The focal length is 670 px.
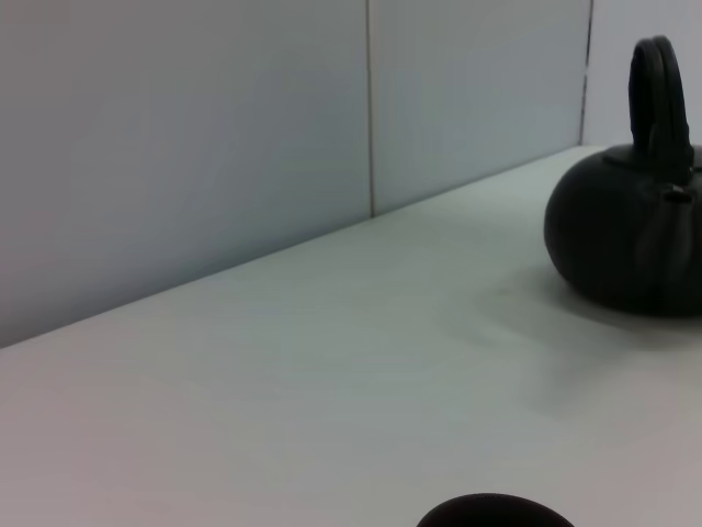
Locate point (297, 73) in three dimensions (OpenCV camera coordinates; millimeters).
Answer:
(-35, -150, 518)

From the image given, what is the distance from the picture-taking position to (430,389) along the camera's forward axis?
0.327 m

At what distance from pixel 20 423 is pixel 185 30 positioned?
267 mm

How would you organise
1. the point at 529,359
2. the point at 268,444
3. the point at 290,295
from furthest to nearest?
the point at 290,295 → the point at 529,359 → the point at 268,444

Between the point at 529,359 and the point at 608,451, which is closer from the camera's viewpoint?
the point at 608,451

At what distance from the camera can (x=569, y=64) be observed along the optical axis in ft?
2.648

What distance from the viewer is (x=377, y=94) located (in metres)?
0.586

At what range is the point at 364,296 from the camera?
17.36 inches

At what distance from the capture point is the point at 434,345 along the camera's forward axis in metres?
0.371

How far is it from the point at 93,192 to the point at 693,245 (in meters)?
0.350

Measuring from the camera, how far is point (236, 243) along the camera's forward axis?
0.516 meters

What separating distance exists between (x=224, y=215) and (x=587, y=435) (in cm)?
30.9

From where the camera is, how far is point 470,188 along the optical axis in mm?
699

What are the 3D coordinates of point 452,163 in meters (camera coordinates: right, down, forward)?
(0.112, -0.106, 0.687)

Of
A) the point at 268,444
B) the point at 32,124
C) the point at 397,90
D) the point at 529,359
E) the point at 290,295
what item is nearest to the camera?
the point at 268,444

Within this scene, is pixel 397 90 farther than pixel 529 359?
Yes

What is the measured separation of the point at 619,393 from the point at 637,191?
113 millimetres

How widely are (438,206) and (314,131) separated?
0.157m

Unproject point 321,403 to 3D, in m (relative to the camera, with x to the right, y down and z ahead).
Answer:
(-0.010, 0.066, 0.320)

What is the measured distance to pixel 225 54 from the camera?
470 millimetres

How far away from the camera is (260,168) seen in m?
0.514

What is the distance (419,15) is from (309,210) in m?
0.204

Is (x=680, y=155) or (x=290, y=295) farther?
(x=290, y=295)
